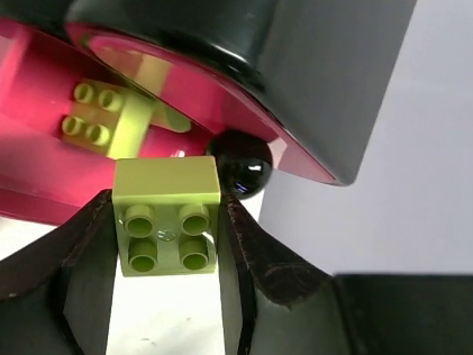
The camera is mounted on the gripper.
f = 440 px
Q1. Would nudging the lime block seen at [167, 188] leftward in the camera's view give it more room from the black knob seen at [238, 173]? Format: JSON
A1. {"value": "yes"}

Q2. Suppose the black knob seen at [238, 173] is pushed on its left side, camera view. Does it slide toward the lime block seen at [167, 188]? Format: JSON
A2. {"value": "no"}

